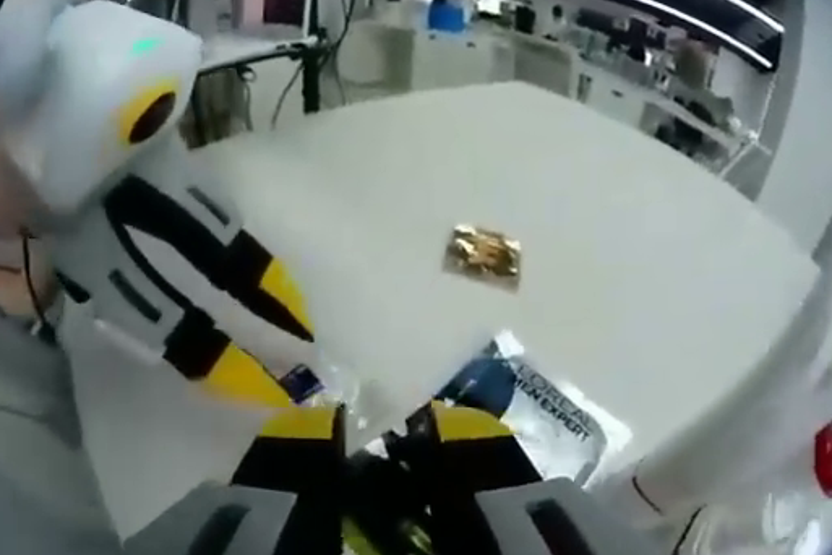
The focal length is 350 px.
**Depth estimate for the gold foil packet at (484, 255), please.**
28.6 cm

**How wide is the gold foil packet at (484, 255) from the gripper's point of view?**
6.5 cm

